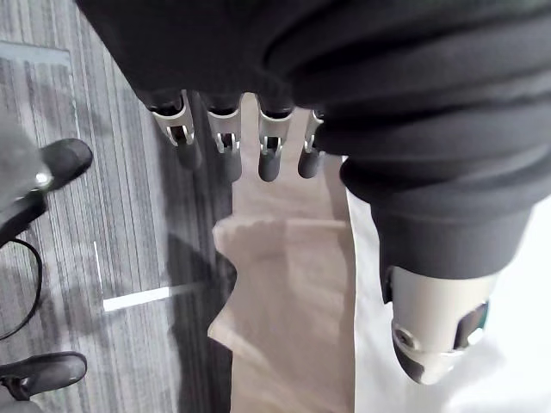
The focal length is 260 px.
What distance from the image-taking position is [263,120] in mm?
144

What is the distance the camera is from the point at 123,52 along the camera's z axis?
74mm

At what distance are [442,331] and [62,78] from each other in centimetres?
68.6

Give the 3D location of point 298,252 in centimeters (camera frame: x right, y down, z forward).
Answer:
(2.2, 5.0, 33.9)

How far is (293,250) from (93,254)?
44.6cm

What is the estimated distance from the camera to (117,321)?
0.56 metres

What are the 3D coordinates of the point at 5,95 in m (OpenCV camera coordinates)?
(-0.485, -0.210, 0.449)

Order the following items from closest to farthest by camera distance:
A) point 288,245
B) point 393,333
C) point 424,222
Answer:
point 424,222
point 393,333
point 288,245

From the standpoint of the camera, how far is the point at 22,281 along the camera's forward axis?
48.0cm

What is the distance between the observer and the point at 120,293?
565 mm

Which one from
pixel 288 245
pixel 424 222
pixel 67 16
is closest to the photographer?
pixel 424 222

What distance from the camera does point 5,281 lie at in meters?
0.47

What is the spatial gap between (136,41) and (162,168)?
0.58m

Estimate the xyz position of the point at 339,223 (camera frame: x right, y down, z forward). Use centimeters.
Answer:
(6.7, 1.0, 29.6)

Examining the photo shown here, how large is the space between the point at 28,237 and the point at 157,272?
23.7 centimetres

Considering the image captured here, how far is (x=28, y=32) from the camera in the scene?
45.8cm

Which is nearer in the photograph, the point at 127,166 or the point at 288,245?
the point at 288,245

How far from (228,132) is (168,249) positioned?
528mm

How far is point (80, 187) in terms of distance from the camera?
0.52 metres

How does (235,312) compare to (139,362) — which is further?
(139,362)

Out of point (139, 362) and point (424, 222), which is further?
point (139, 362)

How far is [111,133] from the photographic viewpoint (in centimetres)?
54.0

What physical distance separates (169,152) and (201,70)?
1.918ft
